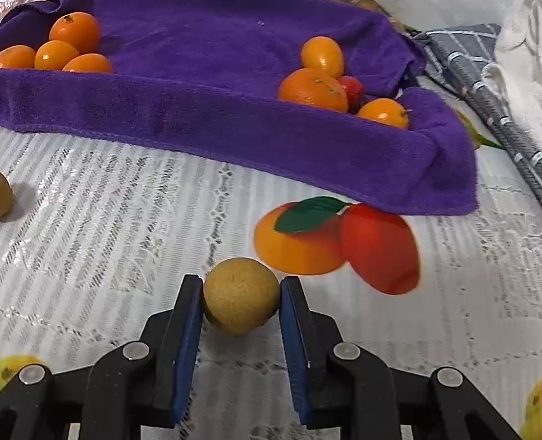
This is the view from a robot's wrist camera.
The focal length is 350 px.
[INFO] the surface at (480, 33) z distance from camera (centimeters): 29
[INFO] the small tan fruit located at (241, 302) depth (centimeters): 11
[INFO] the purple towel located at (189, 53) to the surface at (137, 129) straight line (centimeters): 10
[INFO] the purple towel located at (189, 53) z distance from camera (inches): 9
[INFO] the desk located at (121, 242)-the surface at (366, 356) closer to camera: surface at (366, 356)
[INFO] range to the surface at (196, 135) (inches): 7
